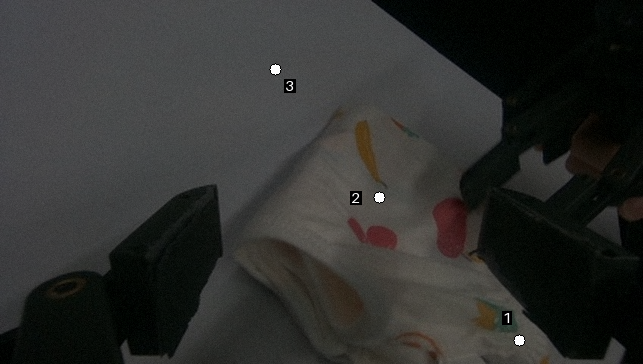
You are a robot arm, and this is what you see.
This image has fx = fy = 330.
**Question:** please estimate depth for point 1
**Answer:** approximately 142 millimeters

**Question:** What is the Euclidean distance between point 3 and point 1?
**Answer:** approximately 212 millimeters

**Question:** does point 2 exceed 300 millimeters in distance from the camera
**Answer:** no

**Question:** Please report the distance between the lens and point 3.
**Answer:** approximately 234 millimeters

